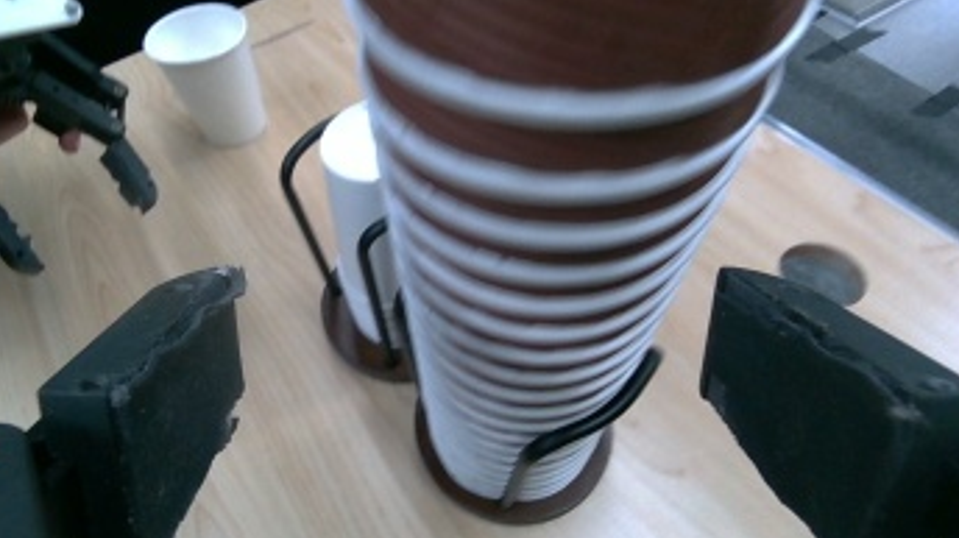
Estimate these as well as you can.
**Measured side to side, is the white cup at x=196, y=40 larger than 96 mm?**
No

**If I'm looking through this camera, how far away is the white cup at x=196, y=40 in mm?**
476 mm

